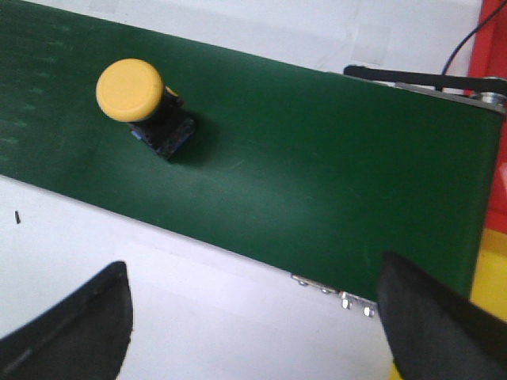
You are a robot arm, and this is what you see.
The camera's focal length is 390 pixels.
Q: Looking at the image, how far left or right of the fingertips is the yellow button? Measure in meters. Digits only. Use signs: + is left.
A: +0.067
Q: what's the forward distance to the yellow button from the fingertips along the gripper's axis
Measure in meters. Digits only.
A: 0.111
